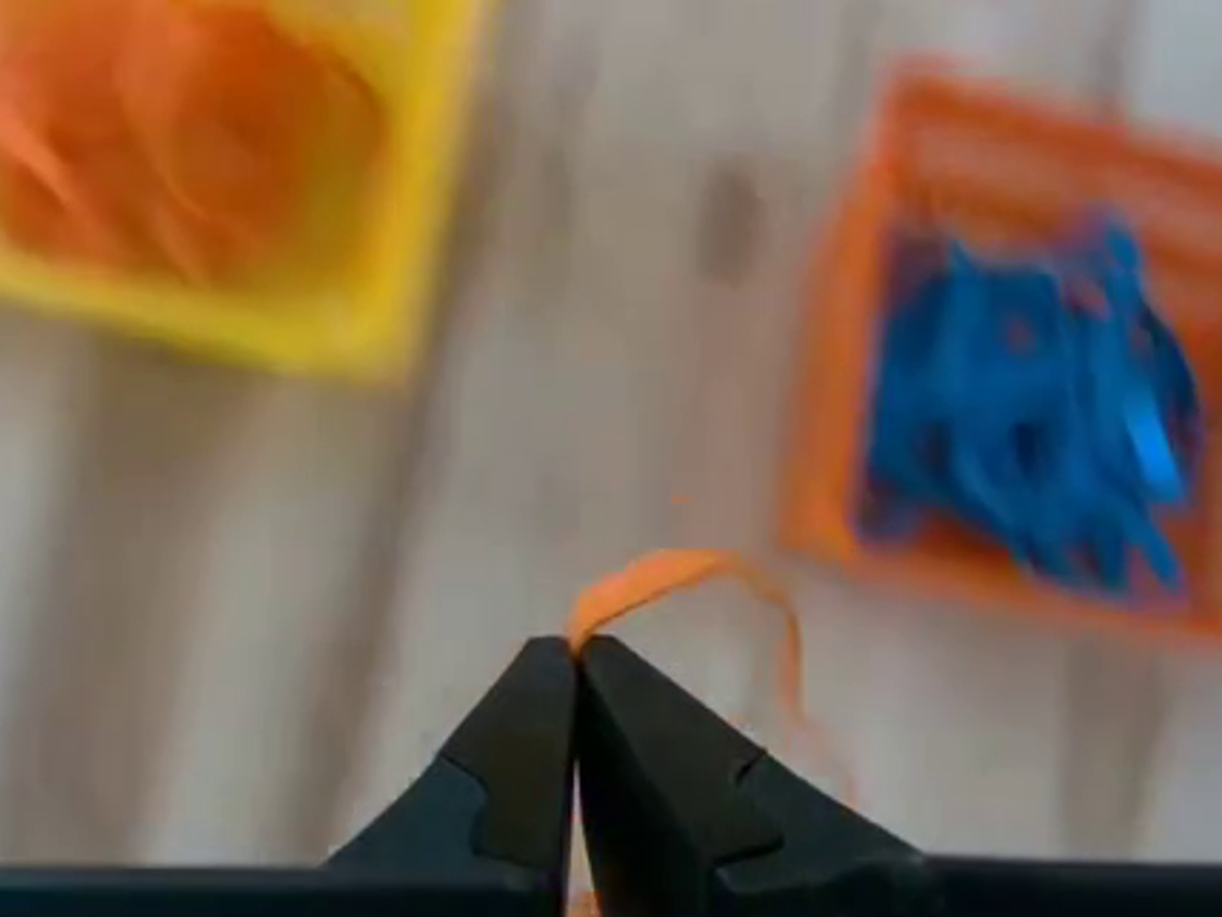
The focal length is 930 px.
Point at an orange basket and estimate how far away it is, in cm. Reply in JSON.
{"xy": [992, 167], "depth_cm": 21.9}
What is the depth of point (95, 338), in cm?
21.7
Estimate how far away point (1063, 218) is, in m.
0.227
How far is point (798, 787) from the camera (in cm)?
6.9
